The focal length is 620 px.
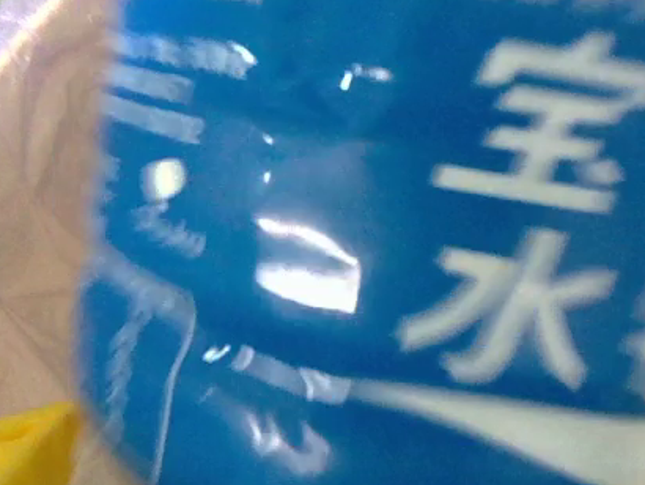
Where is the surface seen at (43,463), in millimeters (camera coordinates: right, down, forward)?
(-35, 28, 78)

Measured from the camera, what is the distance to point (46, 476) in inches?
3.10

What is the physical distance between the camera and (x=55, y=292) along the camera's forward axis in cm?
13.0

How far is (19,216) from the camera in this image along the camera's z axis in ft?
0.38

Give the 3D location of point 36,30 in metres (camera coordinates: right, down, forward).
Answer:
(-0.054, -0.040, 0.111)

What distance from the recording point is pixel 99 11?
0.12 meters

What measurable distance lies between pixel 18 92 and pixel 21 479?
7.0 centimetres

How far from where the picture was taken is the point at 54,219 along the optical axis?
0.411 feet

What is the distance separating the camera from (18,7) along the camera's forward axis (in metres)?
0.11

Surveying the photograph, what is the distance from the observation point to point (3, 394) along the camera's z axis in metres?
0.12

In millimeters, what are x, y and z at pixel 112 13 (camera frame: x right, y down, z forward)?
(-43, -46, 120)

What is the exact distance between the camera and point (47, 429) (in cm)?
8.1

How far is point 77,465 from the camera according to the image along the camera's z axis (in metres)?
0.09
